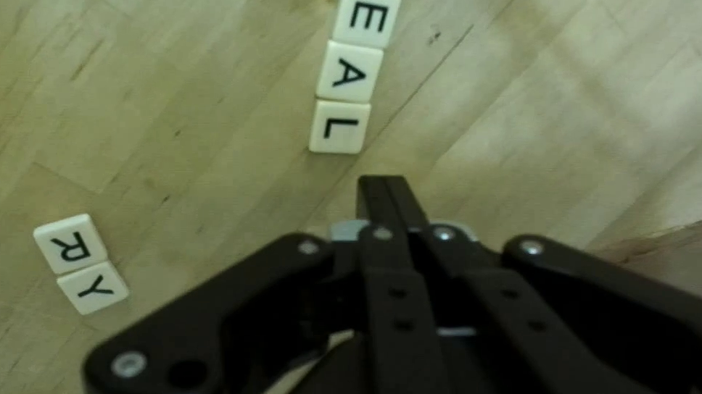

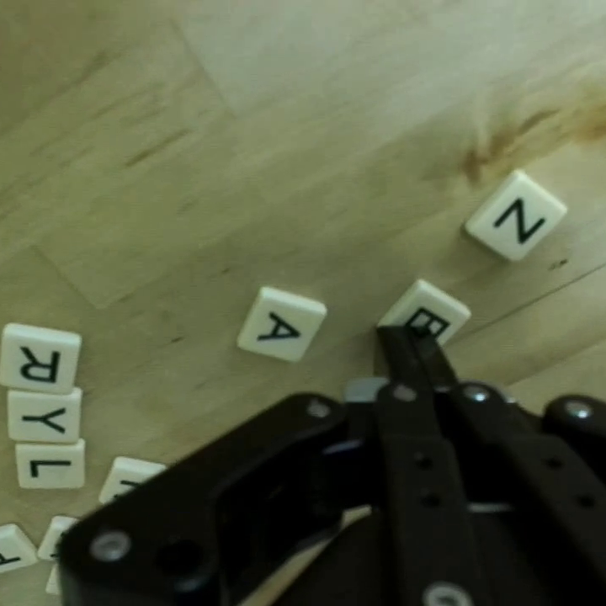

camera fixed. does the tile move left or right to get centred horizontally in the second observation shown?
left
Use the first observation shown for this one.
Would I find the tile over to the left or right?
left
